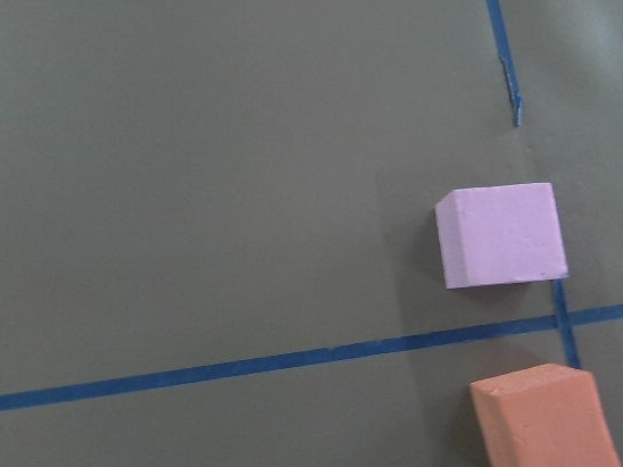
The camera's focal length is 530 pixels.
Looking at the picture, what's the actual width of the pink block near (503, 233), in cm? My estimate is 8.0 cm.
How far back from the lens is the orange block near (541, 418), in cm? Looks like 30.2 cm.
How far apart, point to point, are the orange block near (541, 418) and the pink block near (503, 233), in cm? roughly 10.8 cm
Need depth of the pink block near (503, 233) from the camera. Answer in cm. It's about 32.4 cm away.
